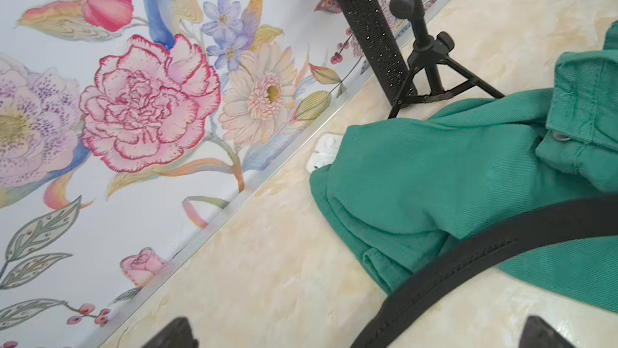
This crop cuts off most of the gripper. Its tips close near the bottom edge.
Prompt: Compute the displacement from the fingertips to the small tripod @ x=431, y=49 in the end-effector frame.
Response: right 2.9 inches, up 0.7 inches, forward 11.1 inches

